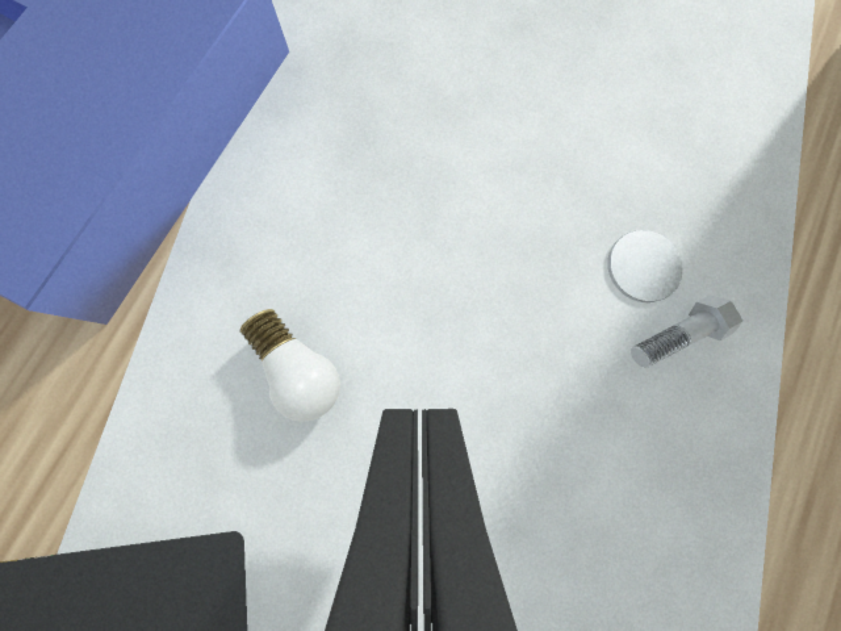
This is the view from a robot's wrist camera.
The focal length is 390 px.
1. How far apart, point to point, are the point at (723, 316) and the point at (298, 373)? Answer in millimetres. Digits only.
129
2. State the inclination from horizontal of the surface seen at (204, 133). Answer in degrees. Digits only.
90
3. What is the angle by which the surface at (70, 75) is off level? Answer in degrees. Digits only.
0
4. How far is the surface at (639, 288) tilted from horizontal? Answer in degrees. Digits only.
0
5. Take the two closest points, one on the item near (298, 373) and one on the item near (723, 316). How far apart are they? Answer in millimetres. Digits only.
93
